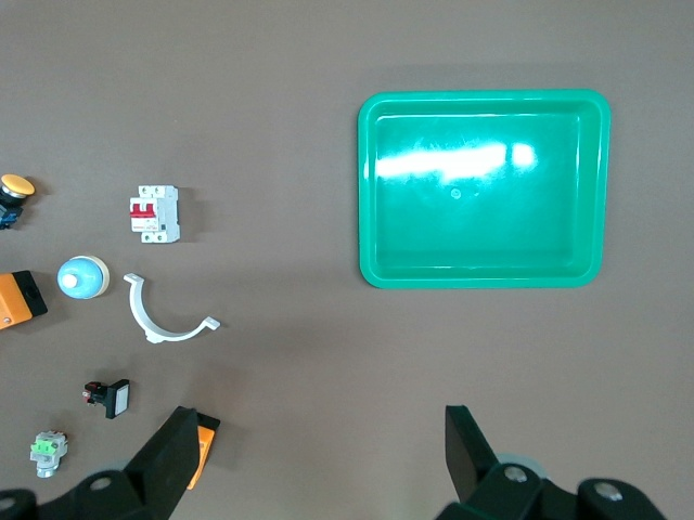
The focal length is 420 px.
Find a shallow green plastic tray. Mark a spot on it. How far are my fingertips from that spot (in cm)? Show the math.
Where the fingertips would meet: pixel (321, 414), depth ≈ 16.4 cm
Shallow green plastic tray: pixel (483, 184), depth ≈ 58.9 cm
Ahead = object depth - fingertip depth = 58.9 - 16.4 = 42.5 cm
Right of the fingertips ≈ 19.8 cm
Down from the fingertips ≈ -16.8 cm
Straight-line distance = √(ahead² + right² + down²) = √(42.5² + 19.8² + (-16.8)²) = 49.8 cm
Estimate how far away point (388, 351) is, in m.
0.625
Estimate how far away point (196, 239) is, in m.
0.611
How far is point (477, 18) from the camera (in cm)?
56.0
